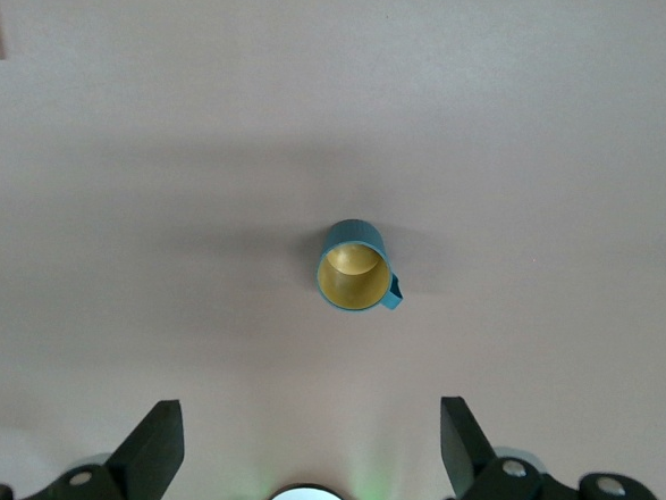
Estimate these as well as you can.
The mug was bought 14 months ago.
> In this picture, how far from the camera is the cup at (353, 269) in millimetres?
I'd say 557 millimeters.
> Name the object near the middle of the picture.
A mug
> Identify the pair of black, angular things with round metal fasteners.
Gripper fingers
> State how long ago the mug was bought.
The mug was bought 14 months ago.
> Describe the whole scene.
A blue mug with a shiny yellow-gold interior sits alone on a plain, light grey surface, casting soft shadows. Two black gripper fingers reach in from the lower corners, and part of a bright round object with a dark rim shows at the bottom edge. A faint green glow falls on the surface near it.
